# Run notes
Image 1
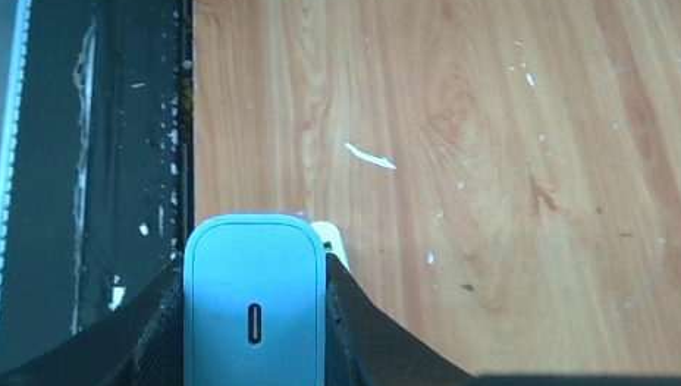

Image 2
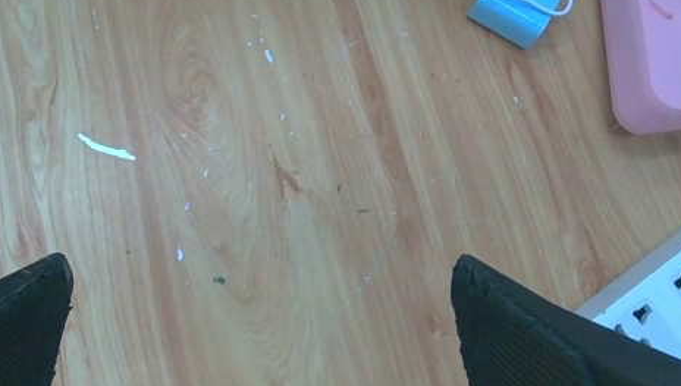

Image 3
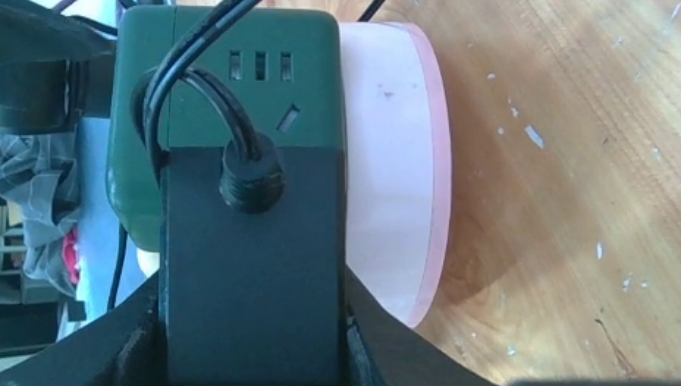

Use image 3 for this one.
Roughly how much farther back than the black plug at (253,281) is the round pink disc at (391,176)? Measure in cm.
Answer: 5.7
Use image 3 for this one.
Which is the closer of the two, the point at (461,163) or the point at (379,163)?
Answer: point at (379,163)
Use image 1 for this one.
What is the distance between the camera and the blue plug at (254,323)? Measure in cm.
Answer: 12.2
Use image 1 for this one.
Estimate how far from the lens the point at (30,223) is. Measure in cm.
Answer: 39.3
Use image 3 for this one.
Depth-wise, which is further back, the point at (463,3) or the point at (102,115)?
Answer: point at (102,115)
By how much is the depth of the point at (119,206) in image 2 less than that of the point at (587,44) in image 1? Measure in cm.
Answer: 6.2
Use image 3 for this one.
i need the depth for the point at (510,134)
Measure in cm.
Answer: 19.8
